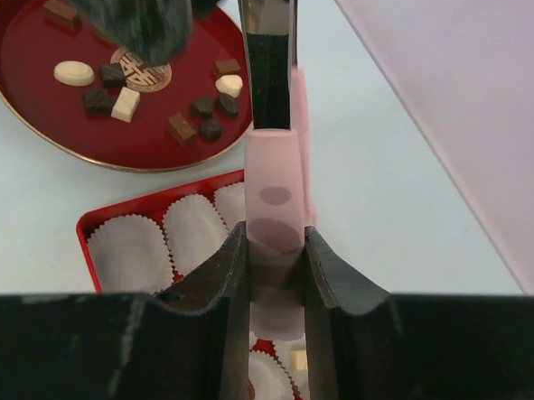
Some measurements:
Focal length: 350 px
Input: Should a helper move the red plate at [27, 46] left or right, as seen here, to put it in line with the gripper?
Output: right
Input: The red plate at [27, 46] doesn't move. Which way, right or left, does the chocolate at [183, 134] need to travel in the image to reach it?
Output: left
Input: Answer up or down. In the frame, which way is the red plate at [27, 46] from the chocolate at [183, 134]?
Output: up
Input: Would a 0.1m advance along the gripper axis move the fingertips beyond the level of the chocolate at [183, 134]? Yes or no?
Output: no
